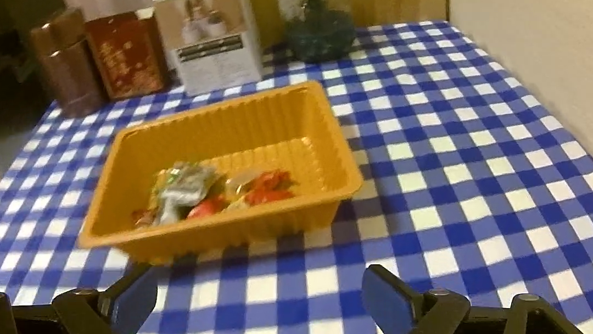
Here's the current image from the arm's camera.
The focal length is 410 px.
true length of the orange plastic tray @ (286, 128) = 27.5 cm
